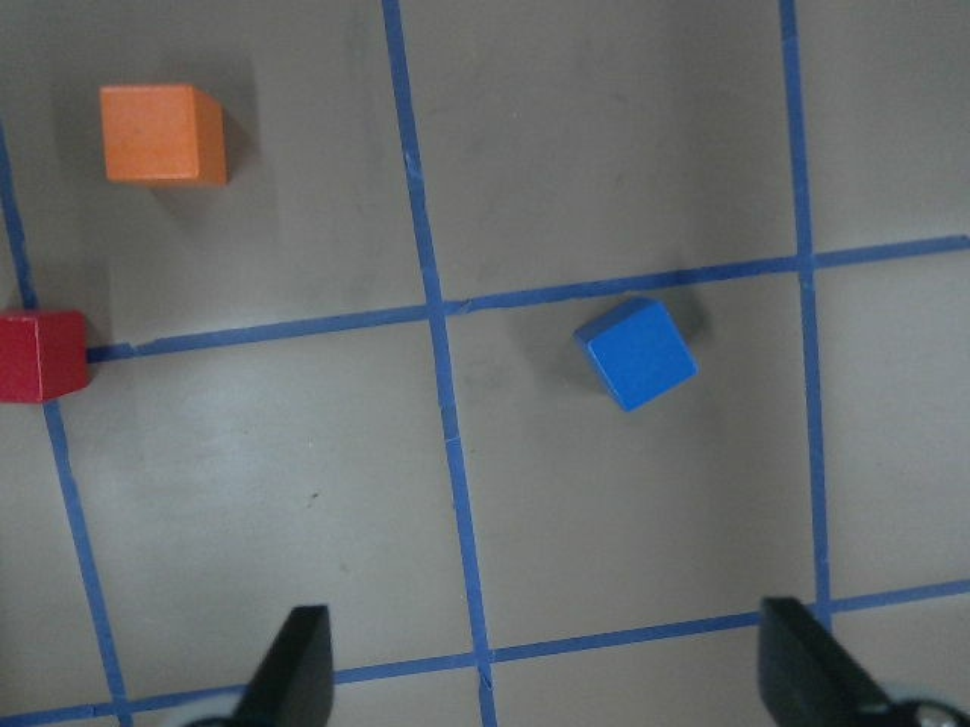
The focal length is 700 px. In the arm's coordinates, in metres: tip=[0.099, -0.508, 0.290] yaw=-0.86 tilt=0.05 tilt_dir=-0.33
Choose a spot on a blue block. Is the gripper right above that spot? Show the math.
Blue block: at (634, 347)
Going straight down, the gripper lands at: (489, 414)
Error right in the image: about 0.081 m
Error up in the image: about 0.044 m
Image right, in the arm's axes = (cos(yaw), sin(yaw)) = (cos(-0.86), sin(-0.86)) = (0.652, -0.758)
Image up, in the arm's axes = (-sin(yaw), cos(yaw)) = (0.758, 0.652)
Move = error right * image right + error up * image up = 0.081 * (0.652, -0.758) + 0.044 * (0.758, 0.652) = (0.086, -0.033) m
Target = tip + move = (0.099, -0.508) + (0.086, -0.033) = (0.185, -0.541) m
Distance to move = sqrt(0.086^2 + (-0.033)^2) = 0.092 m
Lined up (within 0.02 m)? 0.092 >= 0.02, so no
